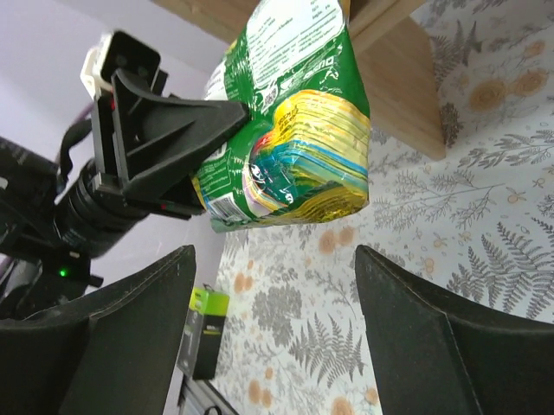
For the bag near <294, 147> and the point at <374, 186>, whose distance to the camera is larger? Answer: the point at <374, 186>
please estimate depth for the point at <104, 290>
No need to be exact. Say it as you would aloud. Answer: ninety-four millimetres
Depth to the point at <57, 79>, please. No need to be exact. Say it as you would aloud. Answer: seven hundred one millimetres
I want to know how far the bag near <294, 147> is from the point at <303, 70>. No need to be exact. Say it as you would aloud. Answer: thirty-seven millimetres
How far is the point at <411, 328> from where the picture was taken? No need to be exact. Say it as you would aloud. Answer: eighty-seven millimetres
Let me know the depth of the point at <409, 349>. No need to be exact. Say it as you would aloud. Answer: eighty-nine millimetres
What's the spatial distance between the point at <409, 349> and the point at <374, 186>? No need to be exact. Say it as you would aloud. Answer: four hundred sixteen millimetres
Which has the larger depth value, the point at <369, 213> or the point at <303, 70>? Answer: the point at <369, 213>
